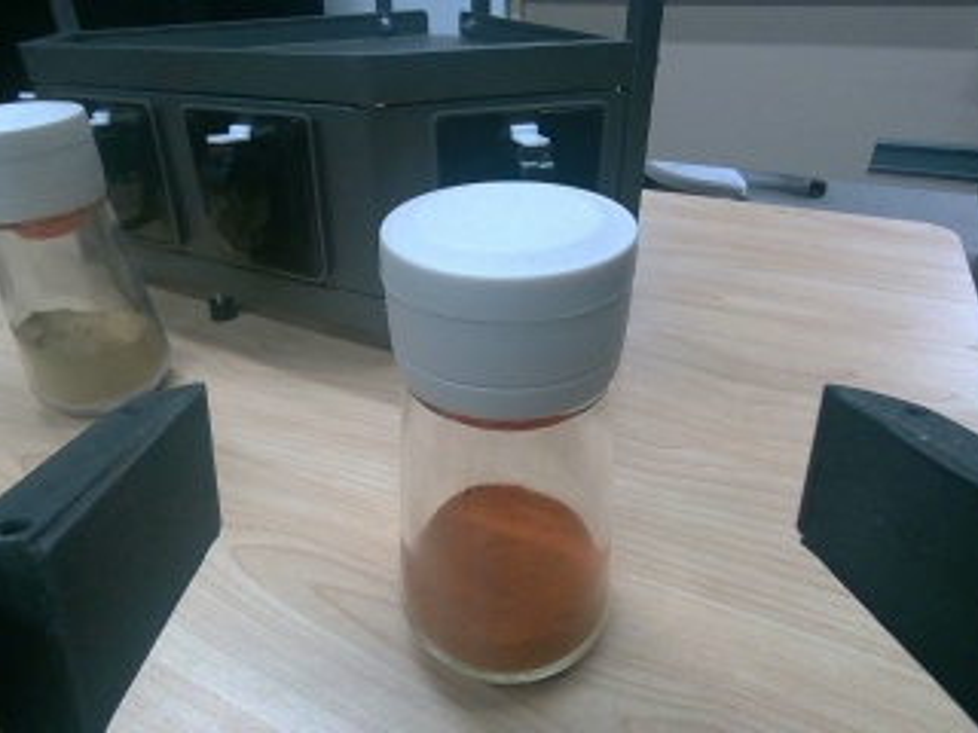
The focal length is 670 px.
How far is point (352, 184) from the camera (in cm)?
29.2
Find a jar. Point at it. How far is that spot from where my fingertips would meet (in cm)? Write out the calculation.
Where the fingertips would meet: at (500, 406), depth ~ 11.2 cm
Jar: at (508, 251), depth ~ 12.4 cm
Ahead = object depth - fingertip depth = 12.4 - 11.2 = 1.2 cm
Right of the fingertips ~ 0.2 cm
Down from the fingertips ~ -2.8 cm
Total distance = sqrt(ahead**2 + right**2 + down**2) = sqrt(1.2**2 + 0.2**2 + (-2.8)**2) = 3.1 cm
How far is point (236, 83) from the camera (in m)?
0.301
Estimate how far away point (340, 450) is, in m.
0.280
